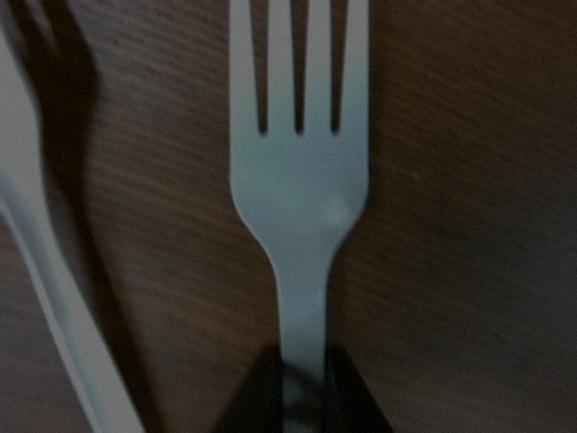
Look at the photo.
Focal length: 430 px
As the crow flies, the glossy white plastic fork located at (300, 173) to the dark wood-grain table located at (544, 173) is 5.9 cm.
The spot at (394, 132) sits 9.6 cm from the camera.
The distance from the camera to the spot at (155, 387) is 11.0 cm.
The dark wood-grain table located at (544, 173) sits 9.9 cm from the camera.
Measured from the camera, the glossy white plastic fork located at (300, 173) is 9.4 cm away.
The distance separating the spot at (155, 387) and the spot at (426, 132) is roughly 9.2 cm.
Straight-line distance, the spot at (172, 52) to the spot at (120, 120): 1.9 cm.
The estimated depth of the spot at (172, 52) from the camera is 9.3 cm.
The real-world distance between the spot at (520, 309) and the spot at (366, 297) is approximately 4.1 cm.
